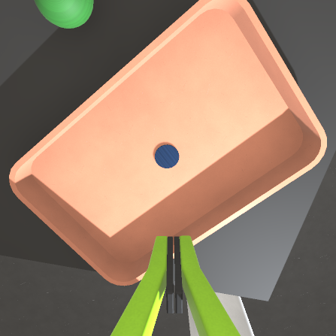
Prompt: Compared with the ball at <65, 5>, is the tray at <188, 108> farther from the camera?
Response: Yep

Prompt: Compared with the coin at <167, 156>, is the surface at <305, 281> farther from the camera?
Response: Yep

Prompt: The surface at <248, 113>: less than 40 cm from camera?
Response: Yep

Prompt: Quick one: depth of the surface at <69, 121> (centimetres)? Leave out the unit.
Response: 20.7

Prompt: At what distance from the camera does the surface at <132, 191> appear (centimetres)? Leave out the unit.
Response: 26.0

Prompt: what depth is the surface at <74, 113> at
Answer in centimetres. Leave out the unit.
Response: 20.5

